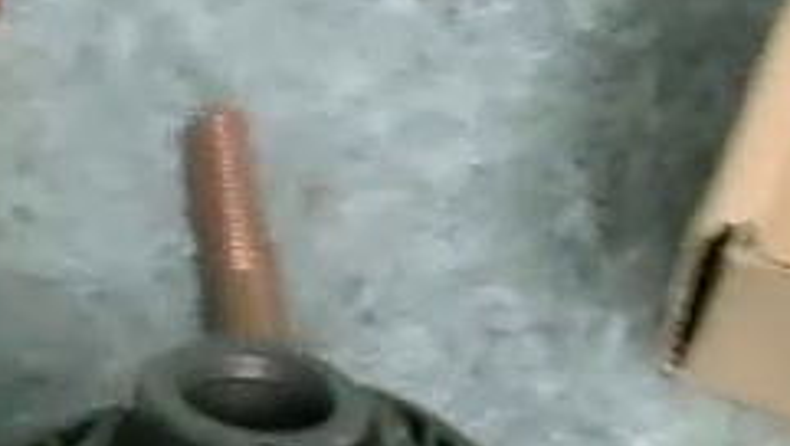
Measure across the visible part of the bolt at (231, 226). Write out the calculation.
True size ≈ 1.1 cm
Edge pixels: (191, 234), (268, 220)
Size in pixels = sqrt((268 - 191)^2 + (234 - 220)^2) = 78 px
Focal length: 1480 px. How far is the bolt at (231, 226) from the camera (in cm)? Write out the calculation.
Depth = focal length * true size / size in pixels = 1480 * 1.1 / 78 = 20.9 cm
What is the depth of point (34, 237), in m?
0.217
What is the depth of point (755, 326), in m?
0.179
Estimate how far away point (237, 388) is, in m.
0.126
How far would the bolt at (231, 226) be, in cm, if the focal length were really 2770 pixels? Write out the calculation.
Depth = focal length * true size / size in pixels = 2770 * 1.1 / 78 = 39.1 cm
